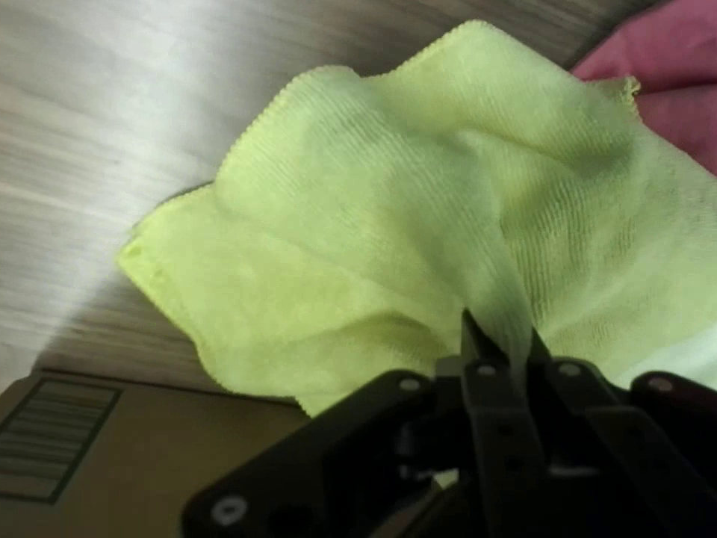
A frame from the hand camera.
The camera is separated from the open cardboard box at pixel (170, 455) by 0.249 m.
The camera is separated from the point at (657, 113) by 0.236 m.
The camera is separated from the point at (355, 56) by 0.241 m.
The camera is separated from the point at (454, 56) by 0.186 m.
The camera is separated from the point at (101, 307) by 0.279 m.
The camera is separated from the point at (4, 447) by 0.235 m.
